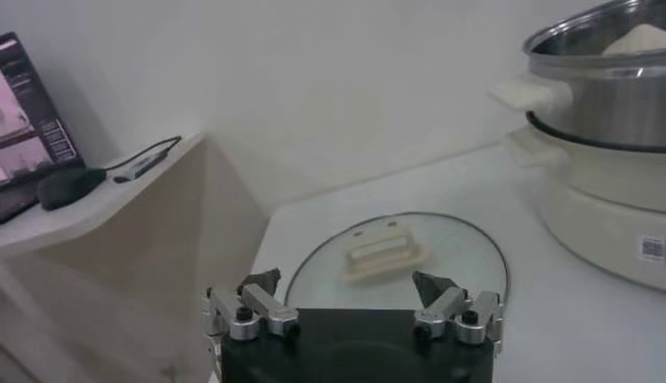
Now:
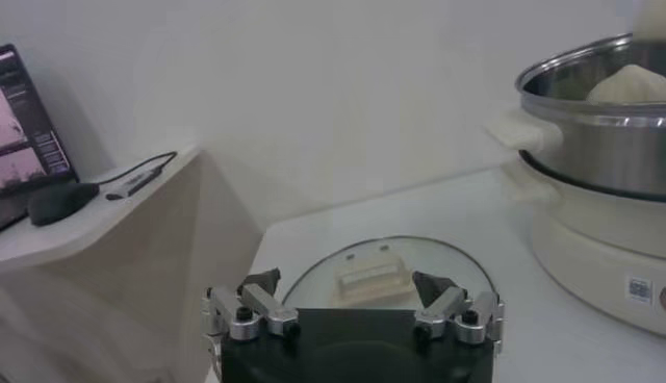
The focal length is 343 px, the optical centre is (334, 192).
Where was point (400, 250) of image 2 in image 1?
[408, 225]
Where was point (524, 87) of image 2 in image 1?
[533, 50]
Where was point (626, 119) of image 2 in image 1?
[640, 69]
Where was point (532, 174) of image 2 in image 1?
[540, 137]
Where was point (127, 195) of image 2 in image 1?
[134, 177]
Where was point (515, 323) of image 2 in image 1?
[526, 290]
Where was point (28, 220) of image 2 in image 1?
[39, 205]
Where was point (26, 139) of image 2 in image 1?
[32, 129]
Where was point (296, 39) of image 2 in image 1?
[297, 17]
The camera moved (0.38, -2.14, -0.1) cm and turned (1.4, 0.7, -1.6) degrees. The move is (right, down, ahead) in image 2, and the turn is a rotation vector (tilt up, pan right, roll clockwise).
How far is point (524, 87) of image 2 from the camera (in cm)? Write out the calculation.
In image 1: (533, 50)
Lens distortion: small
Corrected for the turn = (533, 50) rotated by (-1.4, -0.7, 1.6) degrees = (529, 66)
Parallax in y = 66 - 87 = -21 px
Pixels from centre = 66 - 192 = -126 px
Depth = (focal length * move down - pixels from centre * move ahead) / parallax = (343 * (-2.14) - (-126) * (-0.1)) / (-21) = (-734.02 - 12.6) / (-21) = -746.62 / (-21) = 35.6 cm
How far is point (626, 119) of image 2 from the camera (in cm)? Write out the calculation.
In image 1: (640, 69)
Lens distortion: small
Corrected for the turn = (640, 69) rotated by (-1.4, -0.7, 1.6) degrees = (633, 88)
Parallax in y = 88 - 119 = -31 px
Pixels from centre = 88 - 192 = -104 px
Depth = (focal length * move down - pixels from centre * move ahead) / parallax = (343 * (-2.14) - (-104) * (-0.1)) / (-31) = (-734.02 - 10.4) / (-31) = -744.42 / (-31) = 24.0 cm
